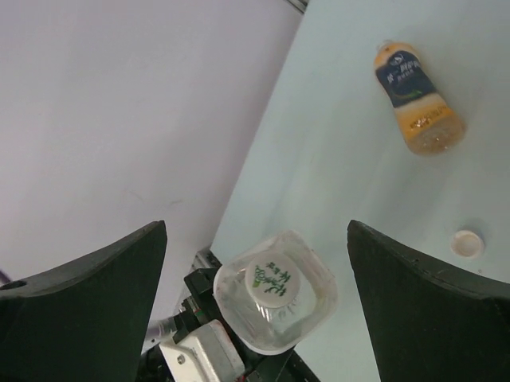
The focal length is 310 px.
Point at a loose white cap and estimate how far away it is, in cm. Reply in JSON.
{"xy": [467, 243], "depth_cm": 35.5}
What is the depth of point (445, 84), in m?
0.427
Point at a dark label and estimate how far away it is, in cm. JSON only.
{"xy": [414, 95], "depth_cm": 39.7}
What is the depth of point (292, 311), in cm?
20.5
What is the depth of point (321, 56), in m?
0.675
